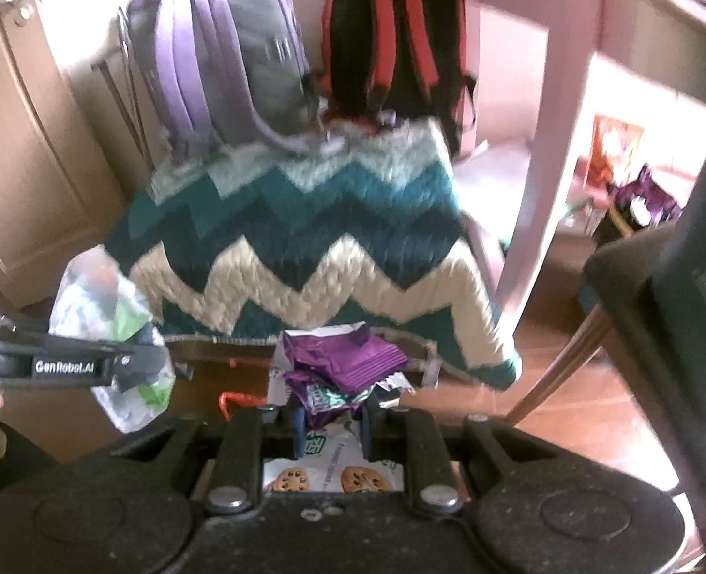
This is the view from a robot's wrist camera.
Estimate how far from the lens the point at (x=119, y=174) is.
0.818 m
Give the depth of the point at (x=262, y=44) relative to the camera.
0.488 m
depth of the point at (x=573, y=351)
0.393 m
Out of the point at (x=504, y=248) and the point at (x=360, y=255), which is closer in?
the point at (x=360, y=255)
Please determine how far apart the point at (x=573, y=351) and the point at (x=99, y=43) are.
1.110 m
What distance separates the point at (x=303, y=325) from the camera?
0.526 m
Can you tell how far the point at (x=99, y=43) is from the camera?
0.546 m
Give the 3D distance separating the point at (x=262, y=44) and the point at (x=504, y=248).
0.538 m
